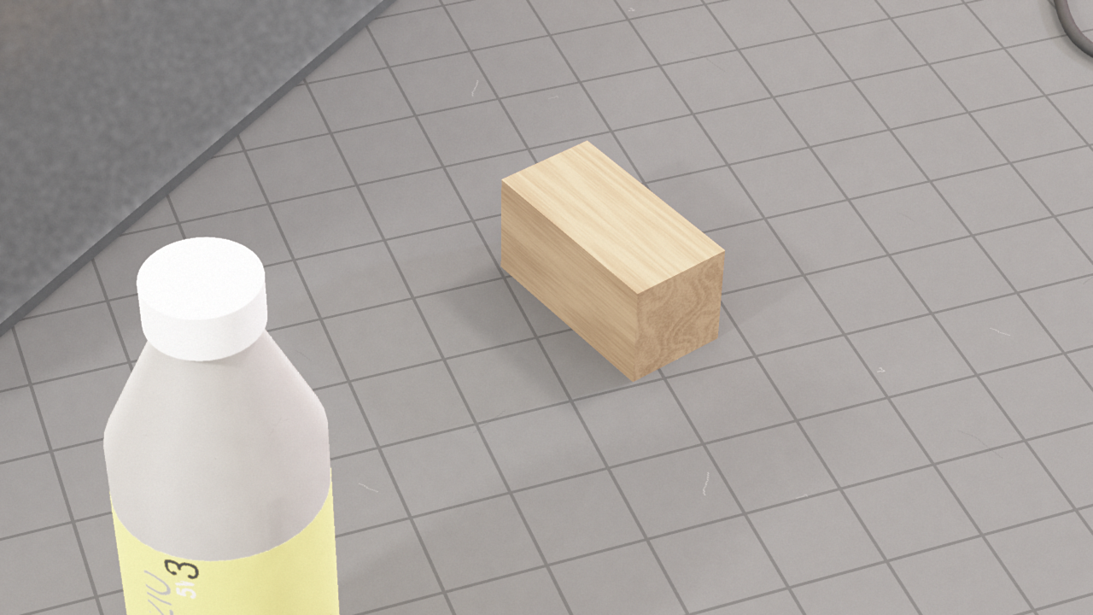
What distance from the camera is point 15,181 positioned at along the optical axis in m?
0.756

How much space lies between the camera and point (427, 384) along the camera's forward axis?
0.804 metres

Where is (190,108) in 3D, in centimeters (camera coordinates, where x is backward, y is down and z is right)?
(-84.7, -6.9, -12.3)

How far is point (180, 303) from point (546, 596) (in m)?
0.201

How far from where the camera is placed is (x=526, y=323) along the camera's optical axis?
828mm

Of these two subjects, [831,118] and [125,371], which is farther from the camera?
[831,118]

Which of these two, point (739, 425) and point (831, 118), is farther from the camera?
point (831, 118)

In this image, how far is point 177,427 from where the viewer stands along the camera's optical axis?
1.938ft

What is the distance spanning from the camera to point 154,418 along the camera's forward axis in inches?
23.35

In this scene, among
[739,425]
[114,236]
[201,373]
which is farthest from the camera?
[114,236]

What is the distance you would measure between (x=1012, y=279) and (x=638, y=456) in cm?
15.9

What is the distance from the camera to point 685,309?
803mm

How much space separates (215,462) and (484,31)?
1.299 feet

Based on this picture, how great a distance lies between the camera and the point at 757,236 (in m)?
0.865

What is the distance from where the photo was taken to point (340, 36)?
0.939 meters

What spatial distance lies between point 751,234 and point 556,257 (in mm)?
86

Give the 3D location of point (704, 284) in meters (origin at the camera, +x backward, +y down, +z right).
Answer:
(-0.802, -0.007, 0.051)
